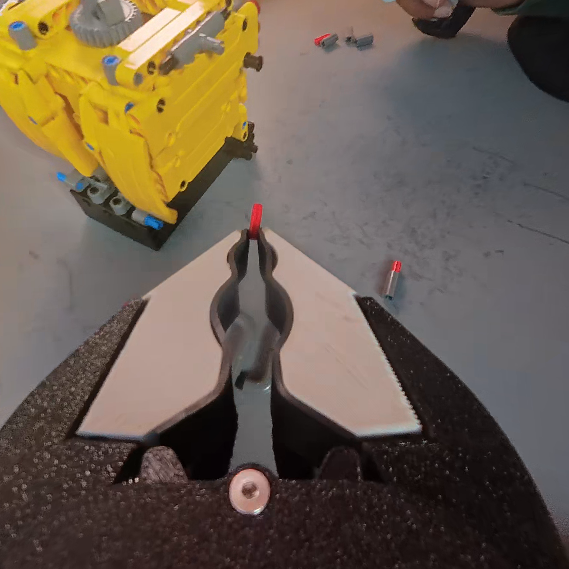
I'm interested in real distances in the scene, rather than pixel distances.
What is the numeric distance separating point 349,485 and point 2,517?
2.05 inches

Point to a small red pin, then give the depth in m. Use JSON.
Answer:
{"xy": [255, 219], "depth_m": 0.148}

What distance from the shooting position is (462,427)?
0.069 metres

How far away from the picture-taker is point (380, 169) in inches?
9.71

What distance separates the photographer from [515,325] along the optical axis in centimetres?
20.3

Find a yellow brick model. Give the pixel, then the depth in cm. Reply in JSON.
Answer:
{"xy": [131, 104], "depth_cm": 12.5}

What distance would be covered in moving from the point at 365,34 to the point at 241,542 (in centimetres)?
38.2

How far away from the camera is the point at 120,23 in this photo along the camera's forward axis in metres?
0.132

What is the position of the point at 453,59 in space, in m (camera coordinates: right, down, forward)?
(0.143, -0.194, 0.304)

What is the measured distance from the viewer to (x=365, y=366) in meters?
0.080

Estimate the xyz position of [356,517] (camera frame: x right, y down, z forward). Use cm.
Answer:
(1.0, 3.2, 5.2)

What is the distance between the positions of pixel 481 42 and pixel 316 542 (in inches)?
15.88

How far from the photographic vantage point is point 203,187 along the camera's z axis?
223 millimetres

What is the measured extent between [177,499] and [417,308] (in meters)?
0.177

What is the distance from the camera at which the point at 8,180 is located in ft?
0.731

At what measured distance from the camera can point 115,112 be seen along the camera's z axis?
125mm
